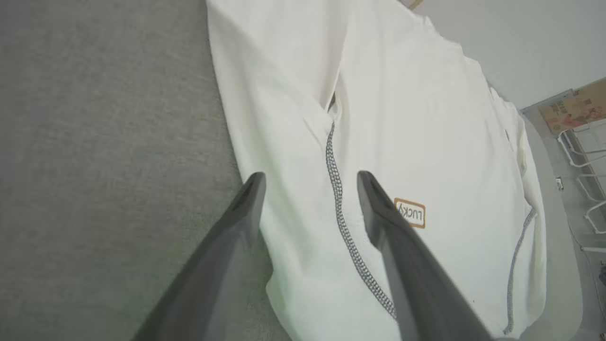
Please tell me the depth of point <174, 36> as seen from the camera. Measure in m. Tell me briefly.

The picture puts point <174, 36> at a depth of 0.151 m.

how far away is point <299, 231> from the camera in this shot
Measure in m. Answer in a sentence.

Seen from the camera, point <299, 231> lies at a depth of 0.138 m.

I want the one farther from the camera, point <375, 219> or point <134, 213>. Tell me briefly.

For point <375, 219> versus point <134, 213>, the deeper object is point <134, 213>.

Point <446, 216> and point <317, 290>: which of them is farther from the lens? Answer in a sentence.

Of the pair point <446, 216> and point <317, 290>, the one farther out is point <446, 216>.

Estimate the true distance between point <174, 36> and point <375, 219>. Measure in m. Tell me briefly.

The distance separating point <174, 36> and point <375, 219> is roughly 0.166 m.

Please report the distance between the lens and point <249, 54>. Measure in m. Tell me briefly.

Point <249, 54> has a depth from the camera of 0.148 m.

